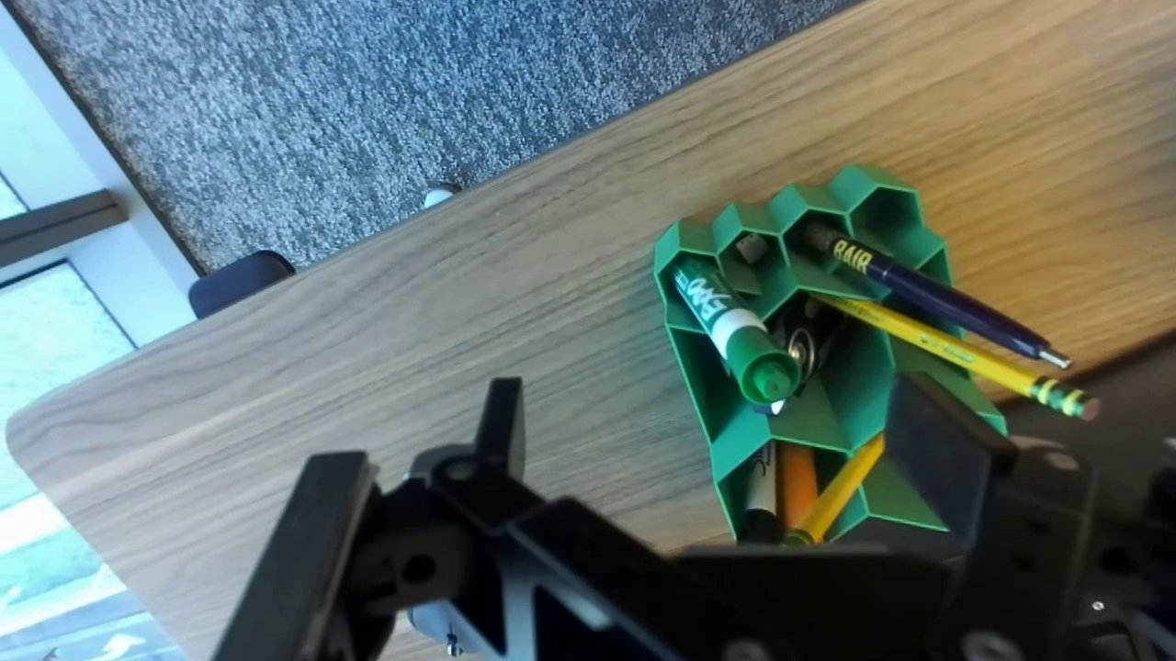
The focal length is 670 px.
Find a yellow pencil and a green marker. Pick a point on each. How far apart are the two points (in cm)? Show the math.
Yellow pencil: at (1043, 388), depth ≈ 18.4 cm
Green marker: at (765, 370), depth ≈ 19.5 cm
Difference across the image ≈ 7.3 cm
Depth difference = 19.5 - 18.4 = 1.1 cm
Distance = sqrt(difference across the image^2 + depth difference^2) = sqrt(7.3^2 + 1.1^2) = 7.4 cm
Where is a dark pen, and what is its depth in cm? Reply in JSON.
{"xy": [944, 301], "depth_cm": 21.0}
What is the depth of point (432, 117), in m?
1.03
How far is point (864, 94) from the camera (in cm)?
27.5
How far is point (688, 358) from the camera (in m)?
0.28
